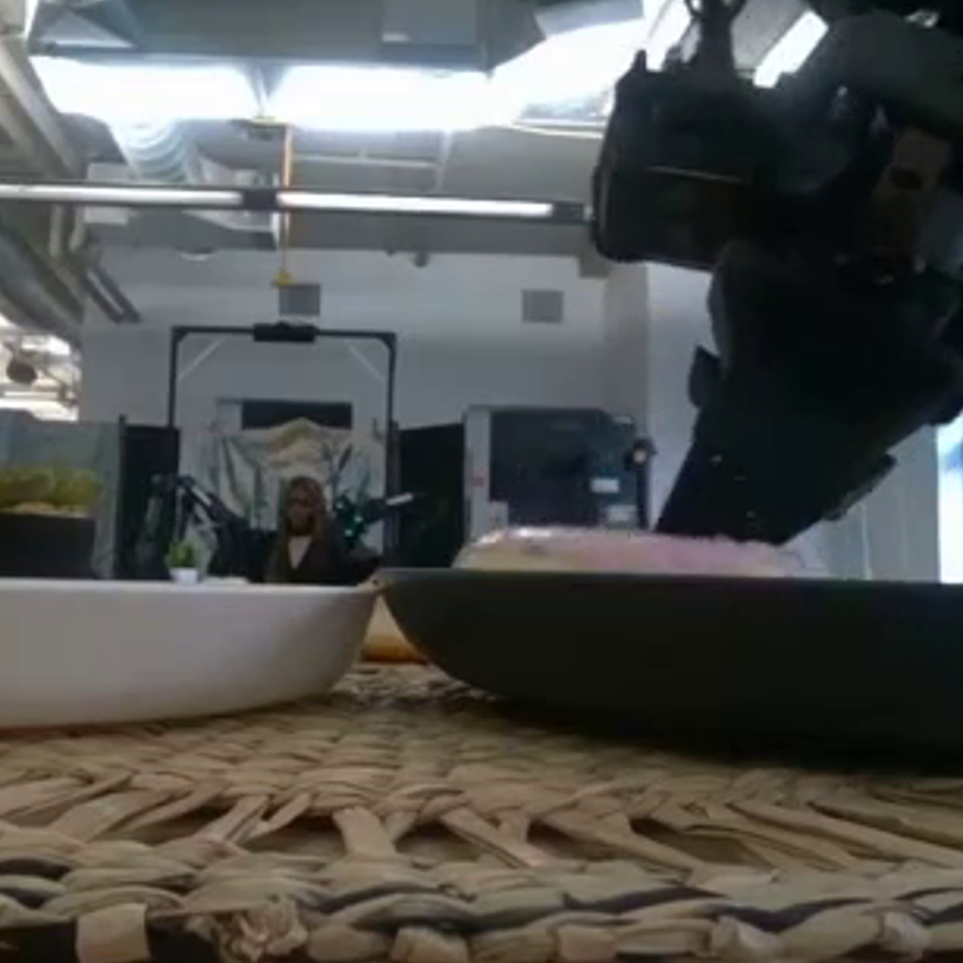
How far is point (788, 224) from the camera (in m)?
0.262
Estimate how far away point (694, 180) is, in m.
0.272
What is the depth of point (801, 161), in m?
0.253
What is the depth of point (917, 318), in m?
0.220
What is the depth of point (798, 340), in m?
0.244
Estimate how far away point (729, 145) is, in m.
0.264
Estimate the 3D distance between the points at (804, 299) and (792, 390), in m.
0.022
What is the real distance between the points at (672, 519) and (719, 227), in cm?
9.5
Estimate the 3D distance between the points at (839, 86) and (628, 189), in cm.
9.8
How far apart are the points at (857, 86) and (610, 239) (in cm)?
12.5
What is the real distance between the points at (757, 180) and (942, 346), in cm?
7.2
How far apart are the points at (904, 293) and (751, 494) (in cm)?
5.4
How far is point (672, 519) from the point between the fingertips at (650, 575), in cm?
1.7
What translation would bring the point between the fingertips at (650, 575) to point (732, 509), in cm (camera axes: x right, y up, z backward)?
1.5, 1.7, 1.3
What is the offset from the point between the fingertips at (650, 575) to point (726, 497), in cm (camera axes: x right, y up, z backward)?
1.4, 1.9, 1.3
